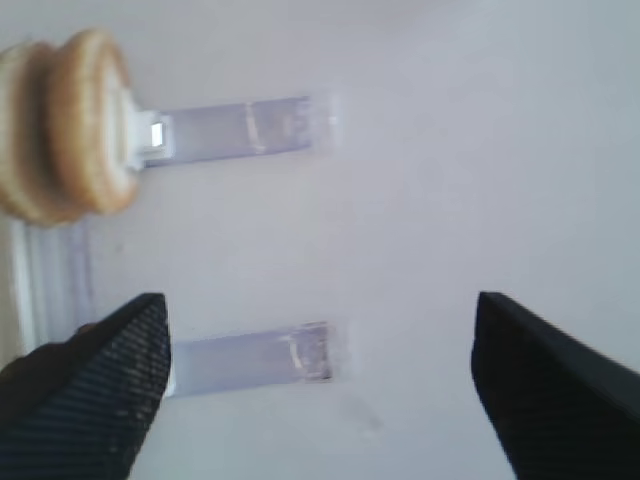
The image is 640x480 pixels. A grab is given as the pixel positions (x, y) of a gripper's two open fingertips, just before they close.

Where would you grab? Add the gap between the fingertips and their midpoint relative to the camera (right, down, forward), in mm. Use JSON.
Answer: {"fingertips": [[25, 139], [170, 97]], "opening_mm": 77, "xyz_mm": [-114, -54, 249]}

